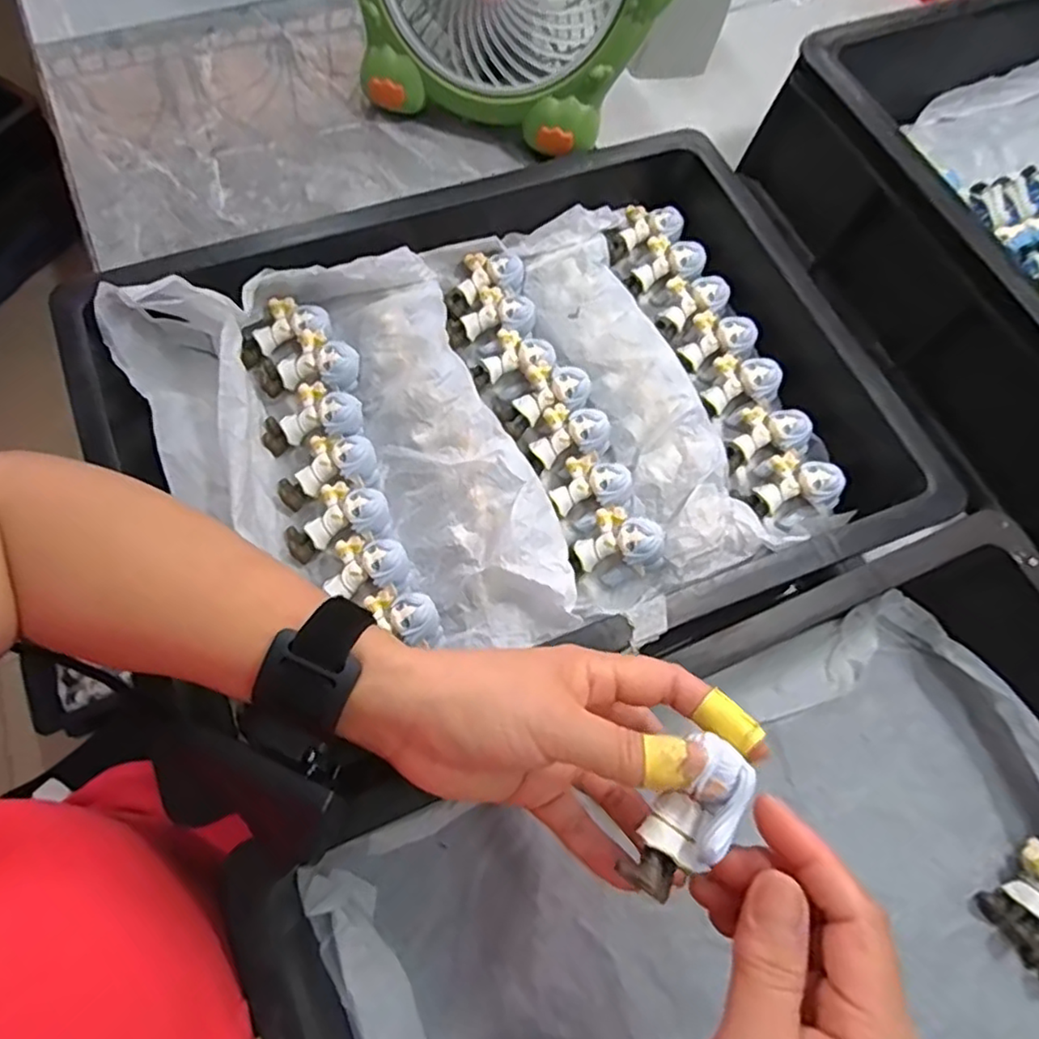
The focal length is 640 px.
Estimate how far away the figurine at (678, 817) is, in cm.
23.5
